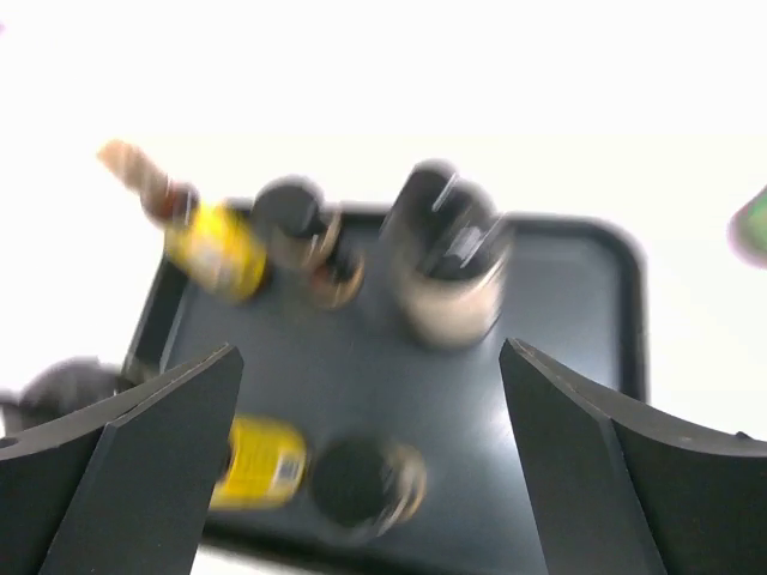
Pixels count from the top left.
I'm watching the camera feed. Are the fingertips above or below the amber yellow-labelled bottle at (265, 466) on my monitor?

above

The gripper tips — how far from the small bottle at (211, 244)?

about 182 millimetres

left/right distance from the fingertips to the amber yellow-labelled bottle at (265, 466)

60 millimetres left

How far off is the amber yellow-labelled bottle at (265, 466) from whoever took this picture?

about 252 millimetres

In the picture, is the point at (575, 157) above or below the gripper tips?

above

